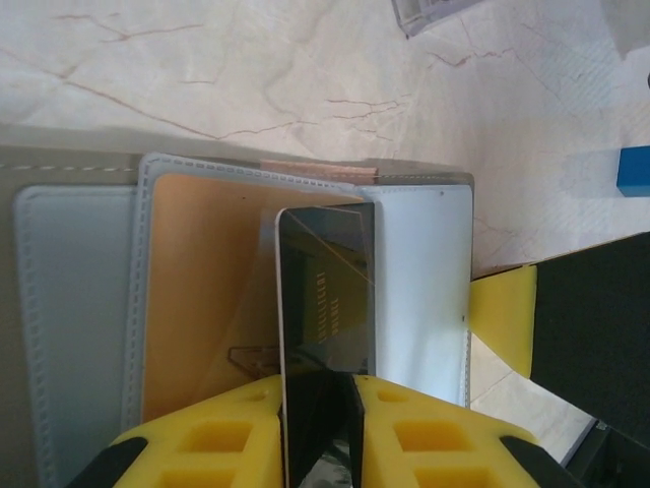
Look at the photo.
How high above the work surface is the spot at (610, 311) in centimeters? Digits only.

5.5

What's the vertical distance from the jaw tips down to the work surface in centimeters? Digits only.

1.6

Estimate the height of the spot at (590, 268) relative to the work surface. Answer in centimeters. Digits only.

5.0

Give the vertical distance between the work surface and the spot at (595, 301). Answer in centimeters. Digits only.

5.2

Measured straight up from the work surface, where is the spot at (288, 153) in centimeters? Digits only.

0.0

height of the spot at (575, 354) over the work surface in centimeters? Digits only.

4.8

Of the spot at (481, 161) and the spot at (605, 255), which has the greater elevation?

spot at (605, 255)

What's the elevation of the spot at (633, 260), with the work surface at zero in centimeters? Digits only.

5.9

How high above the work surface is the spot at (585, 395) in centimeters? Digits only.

5.1

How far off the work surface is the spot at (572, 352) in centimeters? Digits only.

4.7

